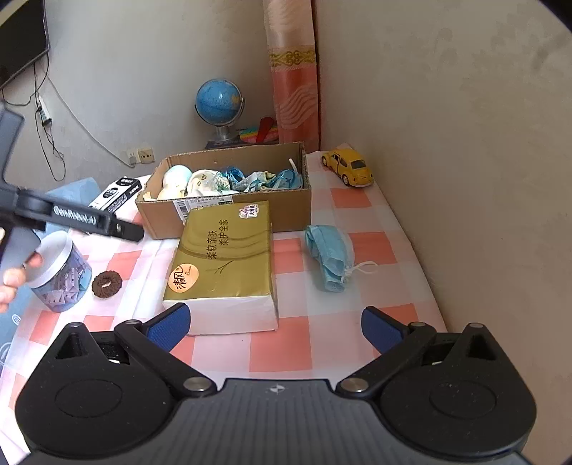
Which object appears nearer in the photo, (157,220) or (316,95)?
(157,220)

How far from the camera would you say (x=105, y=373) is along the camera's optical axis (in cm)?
5.0

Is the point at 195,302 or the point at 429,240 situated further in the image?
the point at 429,240

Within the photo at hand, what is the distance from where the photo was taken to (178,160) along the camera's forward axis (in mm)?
408

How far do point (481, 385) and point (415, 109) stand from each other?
1.001 ft

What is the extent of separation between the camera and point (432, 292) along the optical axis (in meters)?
0.259

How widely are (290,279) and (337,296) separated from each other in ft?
0.181

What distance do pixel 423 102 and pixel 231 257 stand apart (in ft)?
0.864

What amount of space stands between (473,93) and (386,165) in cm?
22.1

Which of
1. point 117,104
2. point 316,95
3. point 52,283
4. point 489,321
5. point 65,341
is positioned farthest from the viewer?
point 117,104

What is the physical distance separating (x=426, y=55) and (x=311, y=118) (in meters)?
0.684

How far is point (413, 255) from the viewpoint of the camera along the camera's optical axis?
0.294m

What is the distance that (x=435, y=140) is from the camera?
0.741 ft

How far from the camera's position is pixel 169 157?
1.334 feet

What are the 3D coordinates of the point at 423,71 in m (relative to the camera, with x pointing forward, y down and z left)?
(0.211, -0.189, -0.160)

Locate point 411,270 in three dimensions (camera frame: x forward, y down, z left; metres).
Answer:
(0.277, 0.030, -0.154)

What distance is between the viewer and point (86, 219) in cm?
15.7

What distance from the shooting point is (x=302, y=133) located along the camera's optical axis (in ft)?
2.841

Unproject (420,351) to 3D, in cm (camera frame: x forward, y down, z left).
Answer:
(6.7, 3.2, -4.3)

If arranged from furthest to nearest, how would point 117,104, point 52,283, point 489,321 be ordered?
point 117,104
point 52,283
point 489,321

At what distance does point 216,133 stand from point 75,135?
0.894 meters

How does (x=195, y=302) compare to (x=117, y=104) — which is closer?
(x=195, y=302)

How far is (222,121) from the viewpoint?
1048 millimetres
